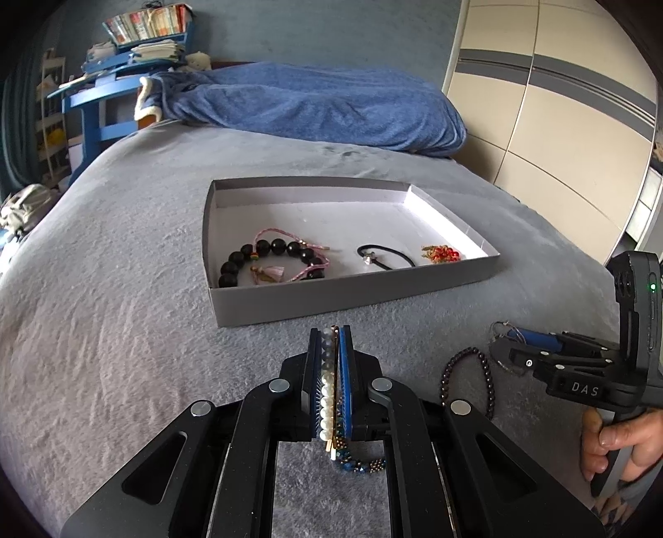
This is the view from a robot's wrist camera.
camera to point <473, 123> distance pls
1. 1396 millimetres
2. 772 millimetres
1. 1396 millimetres
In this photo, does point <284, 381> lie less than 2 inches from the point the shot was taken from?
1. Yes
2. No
2. No
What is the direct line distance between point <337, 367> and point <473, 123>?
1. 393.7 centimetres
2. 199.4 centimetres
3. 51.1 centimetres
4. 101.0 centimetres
2. 199.4 centimetres
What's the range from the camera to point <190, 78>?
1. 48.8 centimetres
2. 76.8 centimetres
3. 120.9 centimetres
2. 76.8 centimetres
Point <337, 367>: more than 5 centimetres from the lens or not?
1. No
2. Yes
2. Yes
